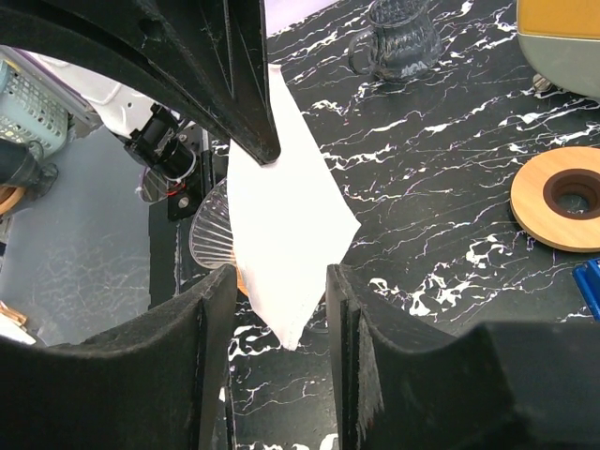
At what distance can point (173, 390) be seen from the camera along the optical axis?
0.070m

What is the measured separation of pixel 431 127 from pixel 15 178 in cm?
78.7

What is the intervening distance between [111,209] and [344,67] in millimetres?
493

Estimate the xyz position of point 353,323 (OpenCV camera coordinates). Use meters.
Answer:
(0.013, 0.023, 0.087)

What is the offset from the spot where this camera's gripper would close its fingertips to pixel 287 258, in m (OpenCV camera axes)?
(0.002, -0.003, 0.025)

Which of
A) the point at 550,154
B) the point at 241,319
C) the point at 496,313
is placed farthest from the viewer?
the point at 241,319

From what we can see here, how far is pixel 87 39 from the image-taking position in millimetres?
126

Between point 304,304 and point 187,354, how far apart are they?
0.326 ft

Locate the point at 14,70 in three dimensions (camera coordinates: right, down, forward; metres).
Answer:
(-0.589, -0.324, 0.751)

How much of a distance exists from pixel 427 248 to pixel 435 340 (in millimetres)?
376

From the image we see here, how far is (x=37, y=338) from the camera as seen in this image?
24.05 inches

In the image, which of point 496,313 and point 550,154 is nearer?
point 496,313

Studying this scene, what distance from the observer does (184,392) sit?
0.248 ft

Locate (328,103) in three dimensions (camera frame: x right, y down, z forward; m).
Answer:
(0.045, -0.201, 0.594)

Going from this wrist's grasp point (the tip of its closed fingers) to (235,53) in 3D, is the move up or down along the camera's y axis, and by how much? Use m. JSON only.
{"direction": "up", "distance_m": 0.095}

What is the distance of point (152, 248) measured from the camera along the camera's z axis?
0.598 m

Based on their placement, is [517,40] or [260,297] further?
[517,40]

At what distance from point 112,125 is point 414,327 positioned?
52.7 cm

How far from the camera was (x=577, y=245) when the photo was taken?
35.1cm

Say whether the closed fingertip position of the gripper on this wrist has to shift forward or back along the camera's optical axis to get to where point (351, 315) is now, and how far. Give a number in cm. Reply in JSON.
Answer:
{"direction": "back", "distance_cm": 5.9}

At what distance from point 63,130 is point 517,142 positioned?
0.924 meters

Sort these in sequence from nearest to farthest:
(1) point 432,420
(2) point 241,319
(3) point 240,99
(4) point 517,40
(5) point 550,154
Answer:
(1) point 432,420 → (3) point 240,99 → (5) point 550,154 → (2) point 241,319 → (4) point 517,40

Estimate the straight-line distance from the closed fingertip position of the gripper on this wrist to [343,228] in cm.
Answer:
5.3

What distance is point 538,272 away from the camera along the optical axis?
1.236ft

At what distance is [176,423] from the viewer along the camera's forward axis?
0.072 meters

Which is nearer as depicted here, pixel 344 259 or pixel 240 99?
pixel 240 99

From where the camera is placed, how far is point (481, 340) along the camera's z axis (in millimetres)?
37
